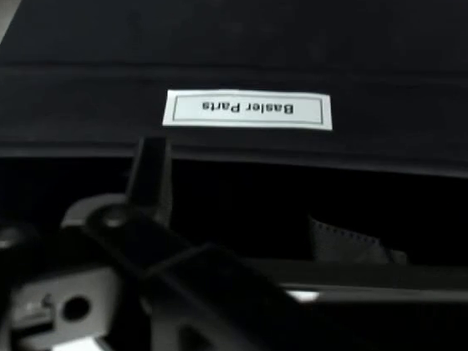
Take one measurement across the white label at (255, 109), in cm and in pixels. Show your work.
Real size ≈ 8.9 cm
Edge pixels: (165, 107), (331, 111)
Apparent size = √((331 − 165)² + (111 − 107)²) = 166 px
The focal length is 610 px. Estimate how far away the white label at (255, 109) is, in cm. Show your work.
Depth = focal length × real size / apparent size = 610 × 8.9 / 166 = 32.7 cm
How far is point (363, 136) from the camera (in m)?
0.315
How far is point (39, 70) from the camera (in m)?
0.357
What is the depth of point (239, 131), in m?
0.318
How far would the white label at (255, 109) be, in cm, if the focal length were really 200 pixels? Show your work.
Depth = focal length × real size / apparent size = 200 × 8.9 / 166 = 10.7 cm
